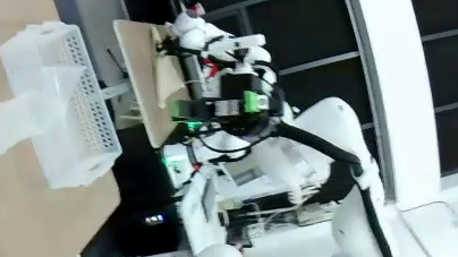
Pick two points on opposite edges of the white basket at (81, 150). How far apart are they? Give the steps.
True size ≈ 29.0 cm
Edges: (33, 25), (89, 183)
Size in the image = √((89 - 33)² + (183 - 25)²) = 168 px
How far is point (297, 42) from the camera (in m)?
4.40
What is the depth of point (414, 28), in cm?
388.0
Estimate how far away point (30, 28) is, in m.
0.62
